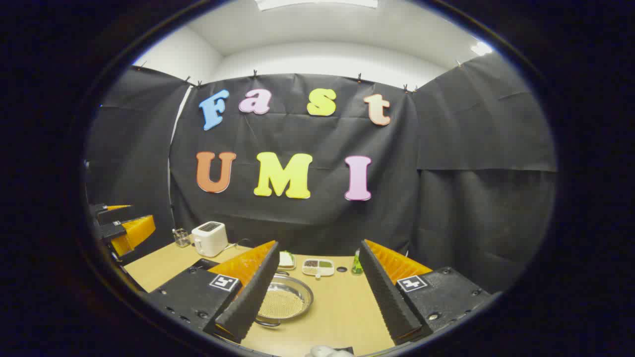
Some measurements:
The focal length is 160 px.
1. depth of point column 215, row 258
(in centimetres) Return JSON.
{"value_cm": 62.6}
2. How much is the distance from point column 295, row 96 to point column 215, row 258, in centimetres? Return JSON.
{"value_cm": 125.7}
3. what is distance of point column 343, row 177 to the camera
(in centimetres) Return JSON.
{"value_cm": 98.0}
